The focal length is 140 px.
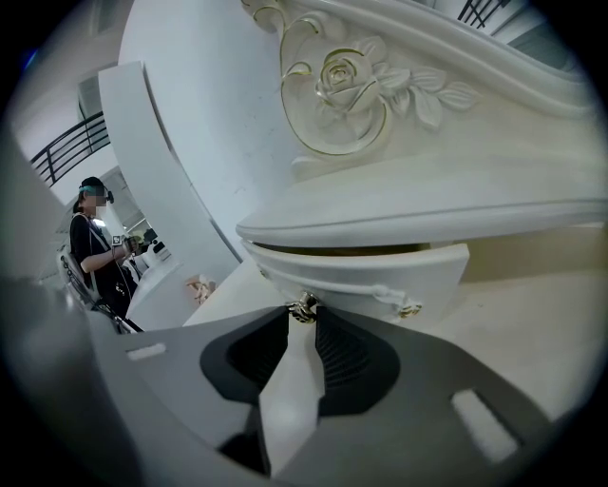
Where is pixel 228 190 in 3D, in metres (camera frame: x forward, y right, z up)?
(0.453, -0.264, 0.175)

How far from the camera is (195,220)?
0.627 meters

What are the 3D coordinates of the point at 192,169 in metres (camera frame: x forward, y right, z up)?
(0.513, -0.504, 0.321)

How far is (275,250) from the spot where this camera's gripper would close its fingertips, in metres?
0.049

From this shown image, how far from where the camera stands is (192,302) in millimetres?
597

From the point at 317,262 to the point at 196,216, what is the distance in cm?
78.9

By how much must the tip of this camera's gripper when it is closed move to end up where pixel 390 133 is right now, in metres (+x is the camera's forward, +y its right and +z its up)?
(0.018, 0.104, 0.173)

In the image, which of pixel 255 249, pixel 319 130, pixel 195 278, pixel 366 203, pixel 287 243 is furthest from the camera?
pixel 195 278

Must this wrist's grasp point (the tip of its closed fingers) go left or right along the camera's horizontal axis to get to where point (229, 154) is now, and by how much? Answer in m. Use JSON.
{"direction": "left", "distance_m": 0.203}

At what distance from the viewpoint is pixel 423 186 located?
65mm

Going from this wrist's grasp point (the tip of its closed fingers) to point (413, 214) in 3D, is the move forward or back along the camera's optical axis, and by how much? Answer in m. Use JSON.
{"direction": "back", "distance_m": 0.054}

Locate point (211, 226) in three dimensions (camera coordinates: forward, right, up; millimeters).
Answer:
(694, -499, 76)

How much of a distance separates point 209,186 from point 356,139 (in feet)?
1.958

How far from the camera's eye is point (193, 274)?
0.614m

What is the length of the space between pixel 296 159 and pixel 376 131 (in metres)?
0.123

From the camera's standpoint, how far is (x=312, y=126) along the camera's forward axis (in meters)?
0.159

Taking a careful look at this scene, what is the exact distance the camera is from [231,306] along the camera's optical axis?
19.3cm

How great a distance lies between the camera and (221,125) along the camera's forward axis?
11.19 inches

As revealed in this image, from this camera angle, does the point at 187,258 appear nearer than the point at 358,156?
No

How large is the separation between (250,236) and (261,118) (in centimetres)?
26.3

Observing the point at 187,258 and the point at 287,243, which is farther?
the point at 187,258

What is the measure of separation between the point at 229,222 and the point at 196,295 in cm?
38.8

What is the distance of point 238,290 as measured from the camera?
0.714 feet

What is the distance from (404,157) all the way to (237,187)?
44.1 centimetres

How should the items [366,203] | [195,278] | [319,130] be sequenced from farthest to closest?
1. [195,278]
2. [319,130]
3. [366,203]

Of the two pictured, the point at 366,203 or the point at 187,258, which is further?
the point at 187,258

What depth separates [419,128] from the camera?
0.106m
